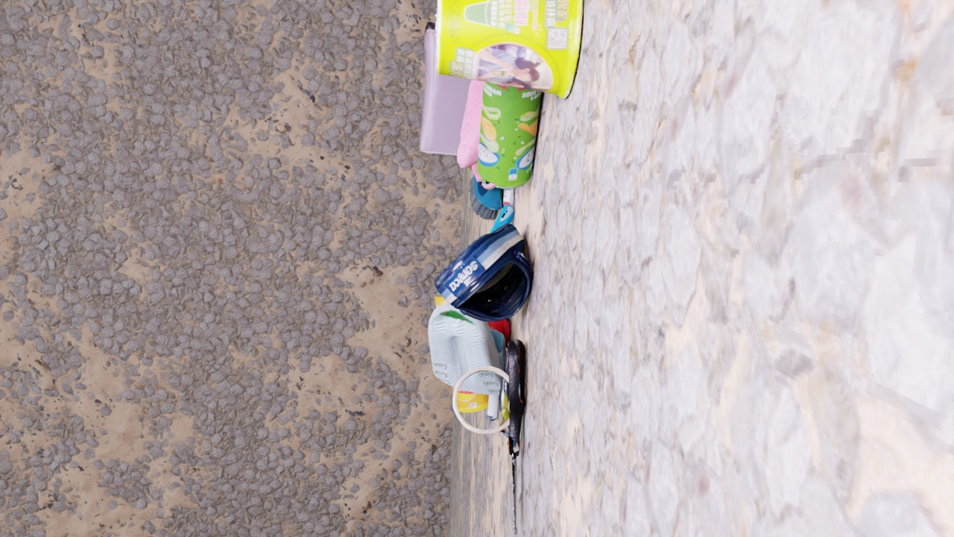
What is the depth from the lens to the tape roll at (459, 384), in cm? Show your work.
Edges: (481, 366), (481, 434)
True size across the line of sight ≈ 8.8 cm
Size in the image = 434 − 366 = 68 px
Focal length ≈ 680 px
Distance from the camera = focal length × true size / size in the image = 680 × 8.8 / 68 = 88.0 cm
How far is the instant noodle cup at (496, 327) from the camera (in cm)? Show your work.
Edges: (437, 296), (503, 352)
True size across the line of sight ≈ 13.3 cm
Size in the image = √((503 − 437)² + (352 − 296)²) = 87 px
Distance from the camera = focal length × true size / size in the image = 680 × 13.3 / 87 = 104.0 cm
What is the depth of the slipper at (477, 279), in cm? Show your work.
Edges: (447, 302), (522, 235)
True size across the line of sight ≈ 12.0 cm
Size in the image = √((522 − 447)² + (302 − 235)²) = 101 px
Distance from the camera = focal length × true size / size in the image = 680 × 12.0 / 101 = 80.8 cm
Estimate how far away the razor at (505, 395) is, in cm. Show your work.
Edges: (508, 341), (508, 438)
True size across the line of sight ≈ 13.2 cm
Size in the image = 438 − 341 = 97 px
Distance from the camera = focal length × true size / size in the image = 680 × 13.2 / 97 = 92.5 cm
